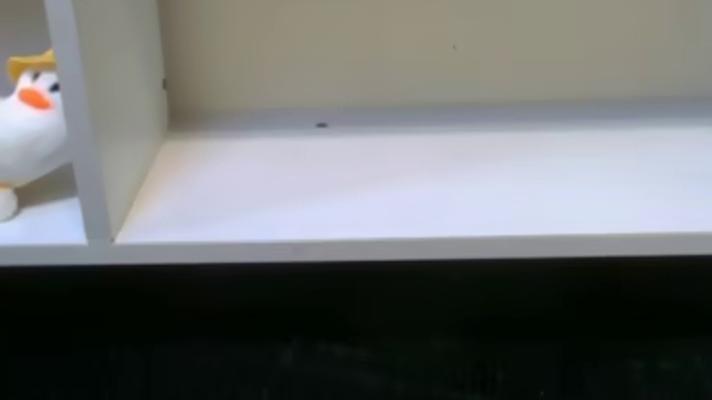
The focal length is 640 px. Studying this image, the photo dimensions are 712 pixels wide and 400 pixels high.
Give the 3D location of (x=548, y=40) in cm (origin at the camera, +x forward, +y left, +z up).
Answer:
(48.5, -13.5, 11.4)

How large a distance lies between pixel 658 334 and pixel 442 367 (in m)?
0.119

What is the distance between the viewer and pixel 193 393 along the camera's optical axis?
1.050ft

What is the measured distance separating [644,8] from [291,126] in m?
0.261

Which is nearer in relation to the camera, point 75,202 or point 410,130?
point 75,202

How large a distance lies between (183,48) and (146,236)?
0.185m

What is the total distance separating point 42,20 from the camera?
42.4cm

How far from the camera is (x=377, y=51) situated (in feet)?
1.544

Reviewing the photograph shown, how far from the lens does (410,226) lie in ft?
1.098

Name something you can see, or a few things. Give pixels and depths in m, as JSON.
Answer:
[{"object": "white shelf", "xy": [518, 177], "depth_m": 0.389}]

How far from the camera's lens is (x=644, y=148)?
0.436 meters

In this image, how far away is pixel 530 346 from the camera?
1.176 ft

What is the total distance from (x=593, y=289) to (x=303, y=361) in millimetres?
172

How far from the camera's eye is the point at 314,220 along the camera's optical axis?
1.103 feet

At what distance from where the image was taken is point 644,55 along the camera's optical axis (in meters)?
0.499

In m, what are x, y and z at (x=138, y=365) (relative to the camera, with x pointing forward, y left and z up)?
(0.334, 0.118, -0.090)

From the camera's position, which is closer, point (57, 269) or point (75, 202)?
point (75, 202)

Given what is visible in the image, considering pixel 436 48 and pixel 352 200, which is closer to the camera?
pixel 352 200
